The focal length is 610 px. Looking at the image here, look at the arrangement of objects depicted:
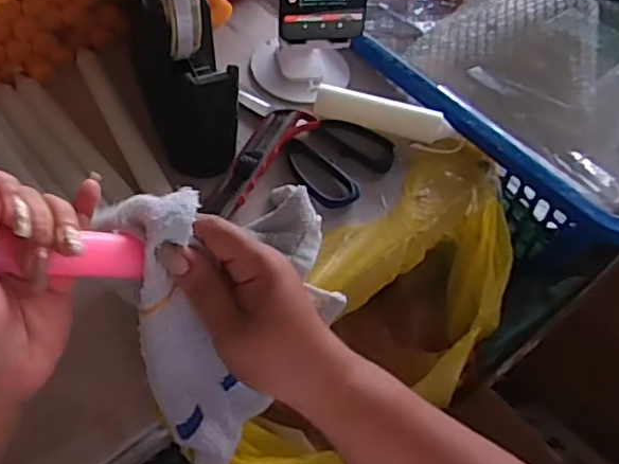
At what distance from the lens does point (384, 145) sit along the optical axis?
0.547 metres

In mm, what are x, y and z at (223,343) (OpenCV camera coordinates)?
(-47, 58, 329)

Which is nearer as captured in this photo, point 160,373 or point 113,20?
point 160,373

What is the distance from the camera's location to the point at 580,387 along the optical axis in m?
0.879

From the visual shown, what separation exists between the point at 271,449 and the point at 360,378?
139 mm

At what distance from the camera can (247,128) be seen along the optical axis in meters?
0.527

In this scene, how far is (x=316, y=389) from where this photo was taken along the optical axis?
34.3 centimetres

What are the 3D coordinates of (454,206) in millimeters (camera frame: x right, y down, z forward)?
(115, -25, 539)

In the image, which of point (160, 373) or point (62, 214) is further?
point (160, 373)

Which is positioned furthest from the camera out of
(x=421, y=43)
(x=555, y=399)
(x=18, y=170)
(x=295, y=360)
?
(x=555, y=399)

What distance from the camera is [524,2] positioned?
2.424 feet

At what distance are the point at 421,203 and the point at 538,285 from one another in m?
0.611

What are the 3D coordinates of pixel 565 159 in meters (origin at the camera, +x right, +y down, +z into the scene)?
(0.248, -0.078, 0.664)

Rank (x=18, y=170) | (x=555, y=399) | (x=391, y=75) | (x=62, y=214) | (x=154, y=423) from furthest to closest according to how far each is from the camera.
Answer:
1. (x=555, y=399)
2. (x=391, y=75)
3. (x=18, y=170)
4. (x=154, y=423)
5. (x=62, y=214)

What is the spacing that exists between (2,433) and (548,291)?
0.925 metres

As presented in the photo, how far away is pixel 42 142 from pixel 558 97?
523 mm

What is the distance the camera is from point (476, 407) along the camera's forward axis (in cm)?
55.0

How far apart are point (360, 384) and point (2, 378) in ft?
0.608

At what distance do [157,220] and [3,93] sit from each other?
28.8 centimetres

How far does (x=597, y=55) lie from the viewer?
0.704m

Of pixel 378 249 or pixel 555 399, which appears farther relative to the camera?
pixel 555 399

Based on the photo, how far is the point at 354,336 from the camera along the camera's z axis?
22.77 inches

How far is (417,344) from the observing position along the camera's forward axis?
23.02 inches
